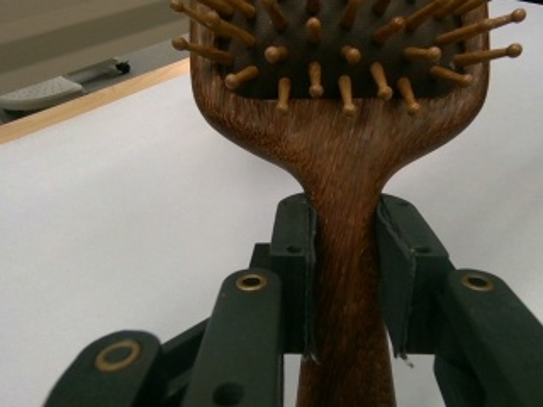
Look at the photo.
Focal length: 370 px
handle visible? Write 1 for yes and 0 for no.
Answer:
1
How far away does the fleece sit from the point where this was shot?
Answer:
no fleece in this image
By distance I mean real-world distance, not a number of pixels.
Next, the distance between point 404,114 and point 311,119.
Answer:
0.8 inches
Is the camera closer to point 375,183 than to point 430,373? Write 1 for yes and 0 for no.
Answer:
1
